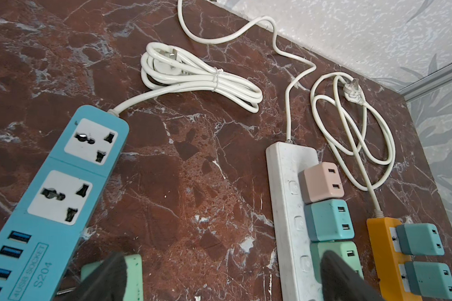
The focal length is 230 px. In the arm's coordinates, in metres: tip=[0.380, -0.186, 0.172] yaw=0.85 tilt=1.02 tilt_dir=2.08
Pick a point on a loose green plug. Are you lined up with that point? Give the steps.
Loose green plug: pixel (134, 279)
Spot straight below the gripper: (141, 263)
Offset right in the picture: about -0.009 m
Offset up in the picture: about -0.011 m
Picture right, in the arm's axes = (cos(yaw), sin(yaw)) = (cos(0.85), sin(0.85)) = (0.660, 0.751)
Picture up, in the arm's axes = (-sin(yaw), cos(yaw)) = (-0.751, 0.660)
Move = offset right * picture right + offset up * picture up = -0.009 * (0.660, 0.751) + (-0.011) * (-0.751, 0.660) = (0.002, -0.014) m
Target = tip + move = (0.380, -0.186) + (0.002, -0.014) = (0.382, -0.200) m
Distance to move = sqrt(0.002^2 + (-0.014)^2) = 0.014 m
Lined up (within 0.02 m)? 0.014 < 0.02, so yes
